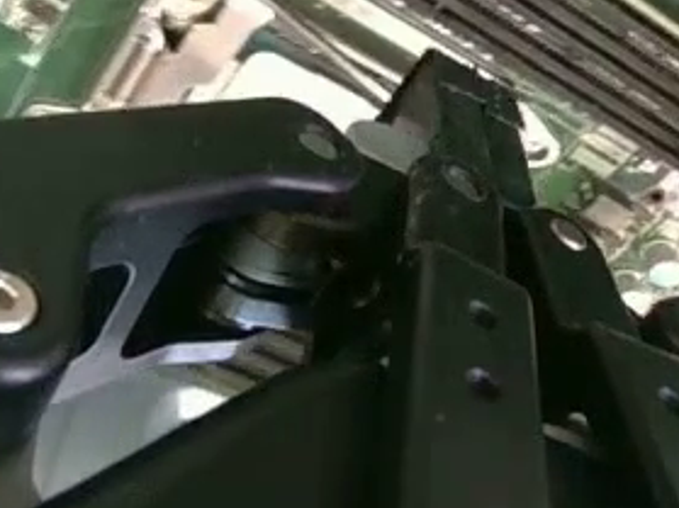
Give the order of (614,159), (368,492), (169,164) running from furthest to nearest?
1. (614,159)
2. (169,164)
3. (368,492)

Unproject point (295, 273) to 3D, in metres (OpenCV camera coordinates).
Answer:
(-0.005, 0.002, 0.114)

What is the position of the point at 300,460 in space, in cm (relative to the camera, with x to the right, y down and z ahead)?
(-0.3, 1.6, 7.9)

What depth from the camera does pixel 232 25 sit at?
0.190m

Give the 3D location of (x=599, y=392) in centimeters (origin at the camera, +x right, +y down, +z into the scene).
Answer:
(2.7, 1.4, 9.8)

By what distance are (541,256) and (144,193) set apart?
0.169ft

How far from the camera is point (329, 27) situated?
0.193 meters

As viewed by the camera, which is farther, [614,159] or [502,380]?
[614,159]

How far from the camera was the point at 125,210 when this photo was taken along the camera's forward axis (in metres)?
0.090

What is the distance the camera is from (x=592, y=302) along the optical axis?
0.376ft

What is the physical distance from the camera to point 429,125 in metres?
0.144

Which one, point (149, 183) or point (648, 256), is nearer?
point (149, 183)

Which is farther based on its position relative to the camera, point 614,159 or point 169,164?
point 614,159

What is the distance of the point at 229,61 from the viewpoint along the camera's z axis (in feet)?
0.644

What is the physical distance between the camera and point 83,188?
8.9 centimetres

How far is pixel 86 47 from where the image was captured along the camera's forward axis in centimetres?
20.4

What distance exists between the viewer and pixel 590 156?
21.6 cm

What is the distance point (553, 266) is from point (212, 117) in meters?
0.045

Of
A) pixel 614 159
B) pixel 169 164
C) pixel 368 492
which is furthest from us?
pixel 614 159

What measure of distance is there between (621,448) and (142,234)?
5.0cm

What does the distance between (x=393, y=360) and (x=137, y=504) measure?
0.029m

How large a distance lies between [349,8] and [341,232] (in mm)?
90
